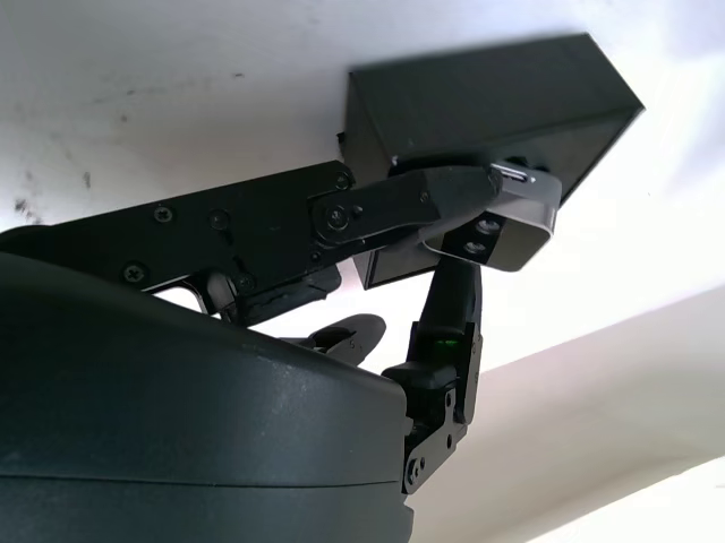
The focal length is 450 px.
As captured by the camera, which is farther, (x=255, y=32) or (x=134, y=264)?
(x=255, y=32)

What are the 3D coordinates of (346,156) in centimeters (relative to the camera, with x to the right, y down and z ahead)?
(-0.8, -3.9, 14.9)

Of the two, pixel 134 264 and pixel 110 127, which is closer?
pixel 134 264

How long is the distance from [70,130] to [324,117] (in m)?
0.069

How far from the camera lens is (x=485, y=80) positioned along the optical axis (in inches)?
5.20

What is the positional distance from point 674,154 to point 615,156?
4.7cm

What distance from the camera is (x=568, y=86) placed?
0.445ft

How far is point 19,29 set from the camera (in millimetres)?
93

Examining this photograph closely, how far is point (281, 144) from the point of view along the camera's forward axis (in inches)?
5.58

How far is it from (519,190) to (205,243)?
9.3cm

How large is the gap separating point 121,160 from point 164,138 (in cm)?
1.4

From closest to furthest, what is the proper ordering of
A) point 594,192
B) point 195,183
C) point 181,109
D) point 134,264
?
point 134,264 → point 181,109 → point 195,183 → point 594,192

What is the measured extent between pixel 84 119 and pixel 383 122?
7.7 centimetres

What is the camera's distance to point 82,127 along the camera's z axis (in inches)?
4.53

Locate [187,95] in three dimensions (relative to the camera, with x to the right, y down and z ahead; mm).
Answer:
(-49, -47, 118)

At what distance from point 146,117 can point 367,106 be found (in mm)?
60

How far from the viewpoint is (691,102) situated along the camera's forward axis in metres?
0.200

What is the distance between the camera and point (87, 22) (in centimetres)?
9.6

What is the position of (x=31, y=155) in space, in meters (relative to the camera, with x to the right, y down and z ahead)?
(-0.090, -0.031, 0.117)

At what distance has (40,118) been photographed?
11.0 cm

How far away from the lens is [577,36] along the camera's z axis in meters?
0.146

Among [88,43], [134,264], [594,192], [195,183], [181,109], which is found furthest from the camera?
[594,192]
